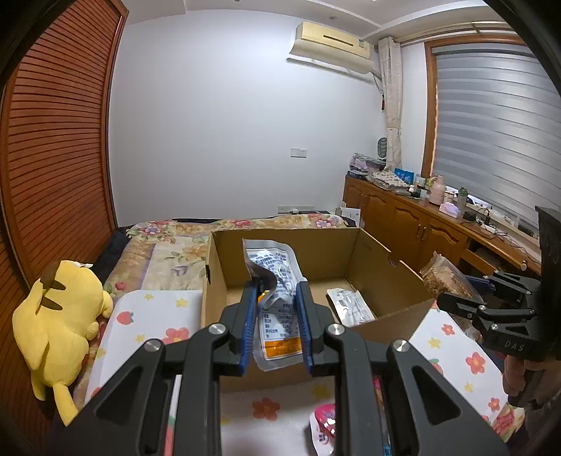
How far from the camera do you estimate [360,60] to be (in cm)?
156.6

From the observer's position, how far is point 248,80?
1.618 meters

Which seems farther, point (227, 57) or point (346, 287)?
point (227, 57)

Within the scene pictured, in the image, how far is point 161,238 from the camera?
1065mm

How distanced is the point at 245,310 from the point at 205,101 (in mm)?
2057

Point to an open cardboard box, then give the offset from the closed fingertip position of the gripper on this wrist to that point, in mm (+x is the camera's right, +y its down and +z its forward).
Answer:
(325, 253), offset (97, 7, 305)

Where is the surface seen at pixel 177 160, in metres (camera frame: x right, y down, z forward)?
(-0.948, -0.678, 1.776)

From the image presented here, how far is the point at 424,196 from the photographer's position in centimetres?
155.1

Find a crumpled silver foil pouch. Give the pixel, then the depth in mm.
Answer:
(280, 326), 106 mm

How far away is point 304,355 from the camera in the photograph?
74 millimetres

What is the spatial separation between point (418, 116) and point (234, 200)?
6.738 feet

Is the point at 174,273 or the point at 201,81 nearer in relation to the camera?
the point at 174,273

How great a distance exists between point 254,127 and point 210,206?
34.60 inches

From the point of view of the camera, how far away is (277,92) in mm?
1741

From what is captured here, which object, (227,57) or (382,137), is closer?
(227,57)

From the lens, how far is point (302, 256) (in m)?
0.425

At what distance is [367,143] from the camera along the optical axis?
7.189ft

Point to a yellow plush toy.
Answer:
(59, 326)

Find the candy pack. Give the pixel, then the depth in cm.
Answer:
[445, 280], 15.2 cm

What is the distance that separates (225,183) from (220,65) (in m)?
1.181

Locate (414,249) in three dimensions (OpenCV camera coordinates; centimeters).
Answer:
(104.0, 13.2, 141.0)

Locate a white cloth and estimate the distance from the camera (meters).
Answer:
(157,315), 0.317 meters

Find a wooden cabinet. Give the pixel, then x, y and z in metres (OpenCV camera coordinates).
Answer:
(418, 227), at (1.043, -0.039, 1.369)
